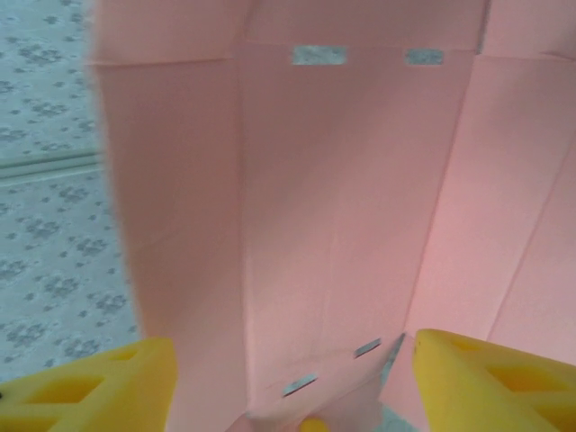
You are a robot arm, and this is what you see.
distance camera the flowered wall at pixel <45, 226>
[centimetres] 64.2
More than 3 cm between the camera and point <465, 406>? yes
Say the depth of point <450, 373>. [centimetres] 7.4
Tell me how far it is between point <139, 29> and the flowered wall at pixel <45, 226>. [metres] 0.715
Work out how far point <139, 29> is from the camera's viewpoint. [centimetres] 6.7
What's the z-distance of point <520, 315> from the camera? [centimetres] 15.4
